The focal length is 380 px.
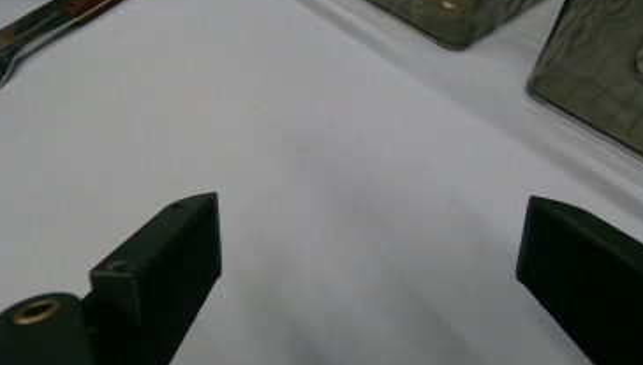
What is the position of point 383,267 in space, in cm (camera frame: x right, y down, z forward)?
(2.2, 3.0, 13.4)

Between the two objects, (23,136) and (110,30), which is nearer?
(23,136)

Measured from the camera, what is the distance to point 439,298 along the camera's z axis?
127 mm

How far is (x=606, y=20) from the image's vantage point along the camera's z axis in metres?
0.144

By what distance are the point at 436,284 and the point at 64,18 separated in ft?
0.820

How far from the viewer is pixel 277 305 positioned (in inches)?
5.00

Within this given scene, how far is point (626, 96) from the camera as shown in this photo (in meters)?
0.151

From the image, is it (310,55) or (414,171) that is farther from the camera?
(310,55)

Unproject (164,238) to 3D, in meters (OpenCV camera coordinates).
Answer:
(-0.029, 0.011, 0.072)

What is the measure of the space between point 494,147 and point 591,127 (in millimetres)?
46

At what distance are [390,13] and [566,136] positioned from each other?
0.123m

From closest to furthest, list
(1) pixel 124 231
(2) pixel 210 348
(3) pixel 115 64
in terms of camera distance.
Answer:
(2) pixel 210 348 → (1) pixel 124 231 → (3) pixel 115 64

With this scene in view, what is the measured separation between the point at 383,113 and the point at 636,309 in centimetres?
13.1

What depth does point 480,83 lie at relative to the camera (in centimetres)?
19.1

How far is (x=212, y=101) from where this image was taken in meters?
0.188

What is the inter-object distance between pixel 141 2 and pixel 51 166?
0.440 ft

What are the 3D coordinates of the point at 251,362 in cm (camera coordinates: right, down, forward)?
(-2.2, 5.5, 11.7)

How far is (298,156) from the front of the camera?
0.166 meters

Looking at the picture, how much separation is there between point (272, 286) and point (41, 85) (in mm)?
167

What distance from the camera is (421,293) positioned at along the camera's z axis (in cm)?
12.8

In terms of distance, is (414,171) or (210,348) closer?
(210,348)

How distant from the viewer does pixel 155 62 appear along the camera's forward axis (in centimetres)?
20.7

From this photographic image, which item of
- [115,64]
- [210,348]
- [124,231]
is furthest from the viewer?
[115,64]
